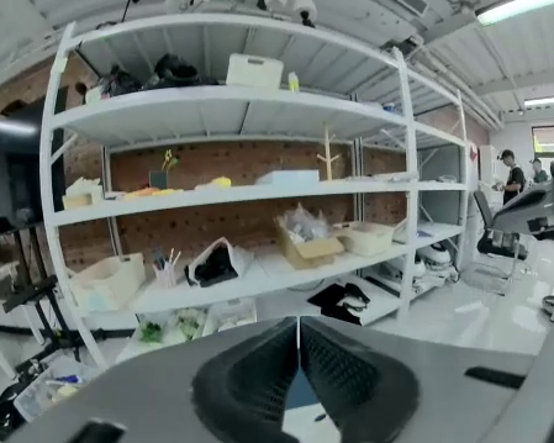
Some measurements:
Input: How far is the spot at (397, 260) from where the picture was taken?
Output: 134.1 centimeters
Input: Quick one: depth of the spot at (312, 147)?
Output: 147.6 centimeters
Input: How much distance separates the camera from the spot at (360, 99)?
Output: 148.1 centimeters
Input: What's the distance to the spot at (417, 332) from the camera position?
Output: 93.9 centimeters
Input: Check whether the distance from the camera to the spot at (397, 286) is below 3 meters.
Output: yes
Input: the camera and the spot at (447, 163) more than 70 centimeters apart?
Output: yes
